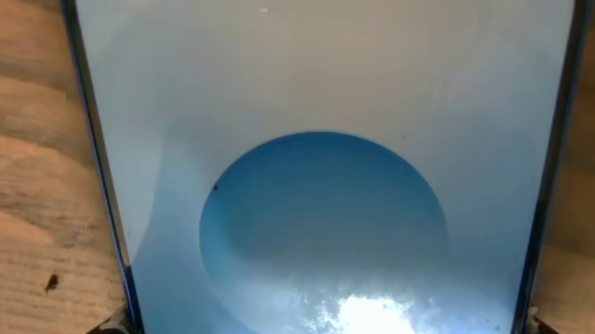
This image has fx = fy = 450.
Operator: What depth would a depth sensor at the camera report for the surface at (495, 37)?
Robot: Around 0.065 m.
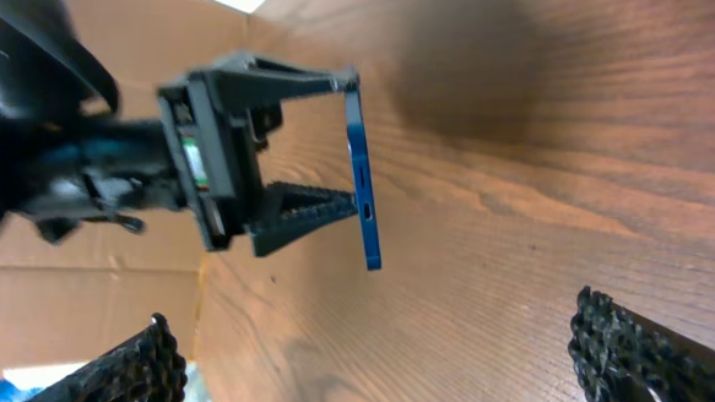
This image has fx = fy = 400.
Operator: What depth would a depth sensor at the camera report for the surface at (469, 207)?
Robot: Around 0.280 m.
